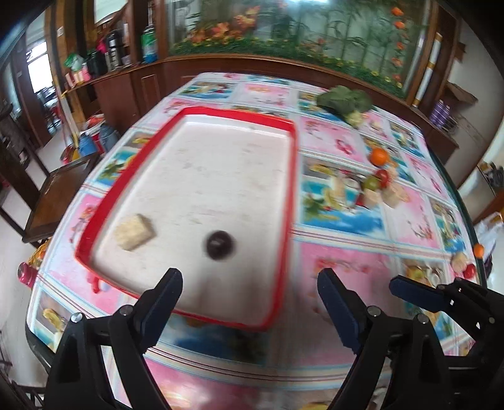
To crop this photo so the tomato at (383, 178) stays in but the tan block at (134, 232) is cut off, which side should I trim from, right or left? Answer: left
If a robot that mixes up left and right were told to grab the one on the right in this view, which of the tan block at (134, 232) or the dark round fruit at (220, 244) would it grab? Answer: the tan block
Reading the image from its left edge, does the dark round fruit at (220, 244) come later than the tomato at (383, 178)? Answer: no
